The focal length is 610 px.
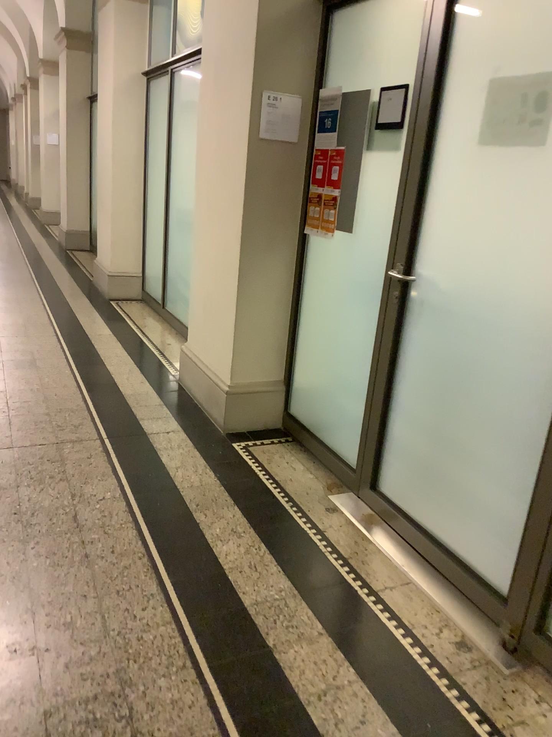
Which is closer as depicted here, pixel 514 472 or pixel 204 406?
pixel 514 472

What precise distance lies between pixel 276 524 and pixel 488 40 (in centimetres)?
192

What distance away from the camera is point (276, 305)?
129 inches

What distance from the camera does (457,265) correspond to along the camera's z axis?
85.7 inches

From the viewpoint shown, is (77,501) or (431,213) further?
(77,501)

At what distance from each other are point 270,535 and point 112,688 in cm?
90

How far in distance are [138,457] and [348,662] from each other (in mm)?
1480

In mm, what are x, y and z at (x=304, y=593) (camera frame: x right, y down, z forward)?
(102, 796, 2088)

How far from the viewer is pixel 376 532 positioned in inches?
98.0

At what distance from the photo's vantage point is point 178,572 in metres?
2.13

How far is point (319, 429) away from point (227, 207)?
1.28 m

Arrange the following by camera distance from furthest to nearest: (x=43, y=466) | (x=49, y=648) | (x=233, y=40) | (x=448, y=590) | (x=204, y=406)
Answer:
(x=204, y=406) > (x=233, y=40) > (x=43, y=466) > (x=448, y=590) > (x=49, y=648)

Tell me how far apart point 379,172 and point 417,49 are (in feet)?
1.58

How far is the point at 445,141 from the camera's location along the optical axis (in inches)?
86.9

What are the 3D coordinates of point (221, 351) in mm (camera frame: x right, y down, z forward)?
(-297, -51, 3381)

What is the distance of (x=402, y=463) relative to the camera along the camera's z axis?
8.28ft

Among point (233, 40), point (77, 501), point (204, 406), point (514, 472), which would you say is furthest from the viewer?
point (204, 406)

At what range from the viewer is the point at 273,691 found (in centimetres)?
168

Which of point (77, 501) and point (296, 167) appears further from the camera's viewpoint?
point (296, 167)

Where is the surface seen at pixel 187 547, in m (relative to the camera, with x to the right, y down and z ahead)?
(-0.33, 0.70, 2.27)

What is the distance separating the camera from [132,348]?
4684mm

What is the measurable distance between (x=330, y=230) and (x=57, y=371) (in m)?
2.14

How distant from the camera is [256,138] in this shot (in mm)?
2988
